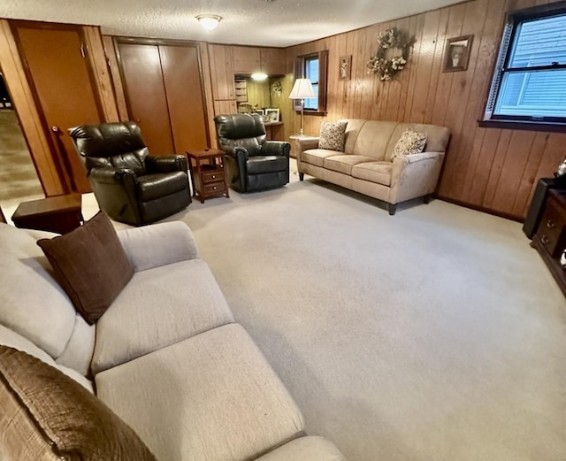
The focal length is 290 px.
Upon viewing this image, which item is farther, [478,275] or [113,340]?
[478,275]

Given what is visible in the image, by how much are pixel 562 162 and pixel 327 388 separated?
305 cm

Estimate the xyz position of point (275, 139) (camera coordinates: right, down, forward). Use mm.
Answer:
(-183, -2213, 7090)

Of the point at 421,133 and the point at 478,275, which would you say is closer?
the point at 478,275

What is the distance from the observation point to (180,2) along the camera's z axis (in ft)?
10.1

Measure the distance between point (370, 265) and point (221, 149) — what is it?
2960mm

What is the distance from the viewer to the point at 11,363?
1.67 feet

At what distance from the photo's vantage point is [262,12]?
3.49 metres

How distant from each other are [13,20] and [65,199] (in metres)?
2.86

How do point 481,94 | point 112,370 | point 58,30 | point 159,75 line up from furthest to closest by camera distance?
point 159,75, point 58,30, point 481,94, point 112,370

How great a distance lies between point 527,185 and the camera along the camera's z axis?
3.04 meters

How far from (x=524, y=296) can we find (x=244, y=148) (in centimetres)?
362

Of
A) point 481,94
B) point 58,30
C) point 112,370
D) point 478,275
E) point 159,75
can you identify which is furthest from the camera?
point 159,75

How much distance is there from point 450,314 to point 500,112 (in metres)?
2.62

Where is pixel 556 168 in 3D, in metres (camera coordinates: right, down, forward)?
(2.62, -0.59, 2.79)

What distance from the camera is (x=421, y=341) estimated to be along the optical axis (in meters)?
1.66

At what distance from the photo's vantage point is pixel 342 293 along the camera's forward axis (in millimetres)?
2068

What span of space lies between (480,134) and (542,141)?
0.58 meters

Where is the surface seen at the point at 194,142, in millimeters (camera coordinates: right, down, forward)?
(-1728, -1719, 5672)

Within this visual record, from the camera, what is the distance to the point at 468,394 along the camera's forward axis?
136 cm

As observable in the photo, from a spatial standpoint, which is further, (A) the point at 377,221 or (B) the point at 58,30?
(B) the point at 58,30

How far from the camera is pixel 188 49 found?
5145 millimetres

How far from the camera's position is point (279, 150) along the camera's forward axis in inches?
171
